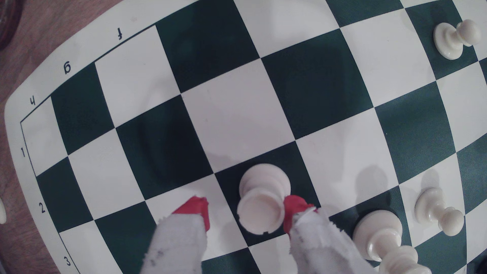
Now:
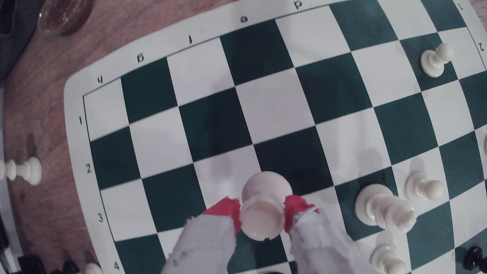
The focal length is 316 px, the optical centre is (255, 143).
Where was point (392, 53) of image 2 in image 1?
[397, 27]
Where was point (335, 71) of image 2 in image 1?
[320, 59]
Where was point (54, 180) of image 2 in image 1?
[16, 216]
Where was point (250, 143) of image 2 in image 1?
[210, 172]
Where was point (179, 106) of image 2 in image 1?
[117, 128]
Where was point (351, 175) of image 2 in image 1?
[348, 203]
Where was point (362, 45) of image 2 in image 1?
[355, 17]
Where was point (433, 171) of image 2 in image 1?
[449, 185]
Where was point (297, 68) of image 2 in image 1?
[264, 59]
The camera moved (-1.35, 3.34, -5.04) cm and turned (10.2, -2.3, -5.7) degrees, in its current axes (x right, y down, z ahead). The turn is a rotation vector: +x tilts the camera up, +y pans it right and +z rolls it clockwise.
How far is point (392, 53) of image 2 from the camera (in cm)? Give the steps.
Same point in image 1: (397, 27)
Lens distortion: too large to triangulate
Depth ~ 17.4 cm
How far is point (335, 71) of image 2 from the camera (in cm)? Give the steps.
Same point in image 1: (320, 59)
Lens distortion: small
Without the rotation = (320, 59) rotated by (-10.2, 2.3, 5.7) degrees = (336, 124)
Disparity in y = 124 - 71 = 53 px
Pixels from centre = 124 - 143 = -19 px
Depth = (focal length * move down - pixels from centre * move ahead) / disparity = (316 * 3.34 - (-19) * (-5.04)) / 53 = (1055.44 - 95.76) / 53 = 959.68 / 53 = 18.1 cm
